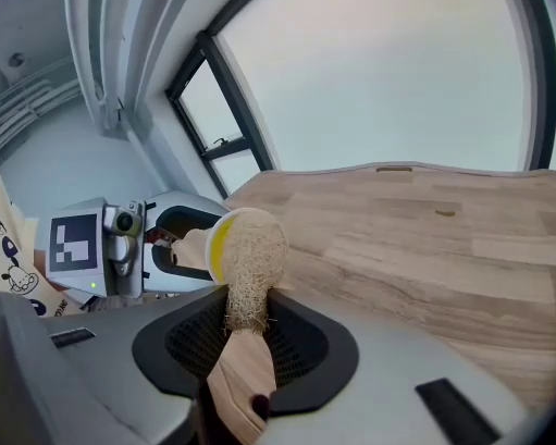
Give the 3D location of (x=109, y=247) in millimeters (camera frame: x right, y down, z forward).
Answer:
(-153, 29, 105)

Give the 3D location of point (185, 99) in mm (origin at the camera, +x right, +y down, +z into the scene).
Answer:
(-878, -1199, 1172)

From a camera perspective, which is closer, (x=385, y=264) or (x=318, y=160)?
(x=385, y=264)

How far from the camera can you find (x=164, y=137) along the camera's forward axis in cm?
127.7

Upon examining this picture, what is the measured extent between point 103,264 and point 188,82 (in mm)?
1664

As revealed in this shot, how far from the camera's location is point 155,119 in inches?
45.31

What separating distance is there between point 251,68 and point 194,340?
122.3cm

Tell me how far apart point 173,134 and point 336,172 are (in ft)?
5.425

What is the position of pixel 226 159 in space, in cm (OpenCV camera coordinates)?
(-49.2, -61.5, 146.6)

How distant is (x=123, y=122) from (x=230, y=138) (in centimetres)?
168.8

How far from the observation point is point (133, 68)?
676 mm

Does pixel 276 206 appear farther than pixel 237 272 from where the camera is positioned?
Yes

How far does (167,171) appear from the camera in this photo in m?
1.828

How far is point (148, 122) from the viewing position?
124.8cm

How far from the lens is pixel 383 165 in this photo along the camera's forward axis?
1.694 feet

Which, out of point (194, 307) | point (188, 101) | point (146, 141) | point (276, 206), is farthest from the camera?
point (146, 141)

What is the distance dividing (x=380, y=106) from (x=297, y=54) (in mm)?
487

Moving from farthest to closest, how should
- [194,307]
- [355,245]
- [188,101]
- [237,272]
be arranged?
[188,101] → [355,245] → [237,272] → [194,307]

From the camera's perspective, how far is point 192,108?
122.4 centimetres

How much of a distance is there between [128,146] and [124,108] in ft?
1.888

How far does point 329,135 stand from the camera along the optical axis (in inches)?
33.82

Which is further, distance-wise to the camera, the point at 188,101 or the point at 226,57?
the point at 188,101

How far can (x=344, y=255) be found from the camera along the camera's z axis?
0.332 metres
